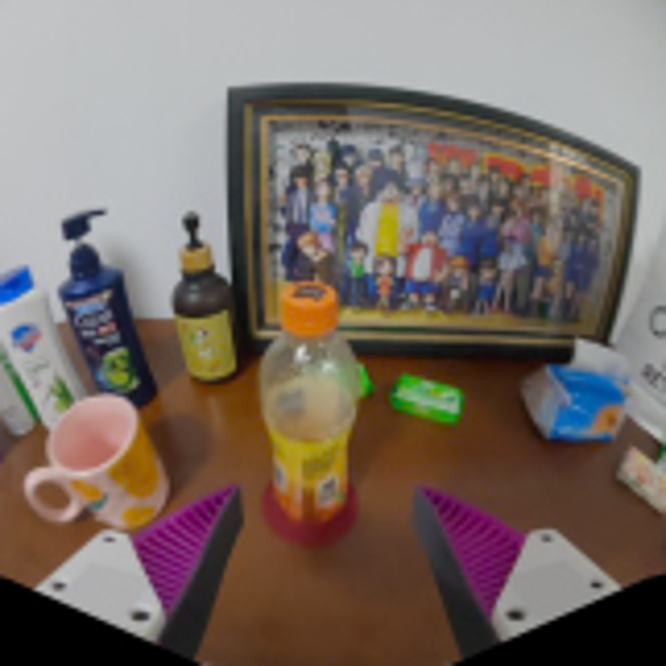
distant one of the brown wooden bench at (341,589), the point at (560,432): the point at (560,432)
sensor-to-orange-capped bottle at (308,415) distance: 8.1 in
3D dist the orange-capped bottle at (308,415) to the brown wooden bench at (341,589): 6.6 in
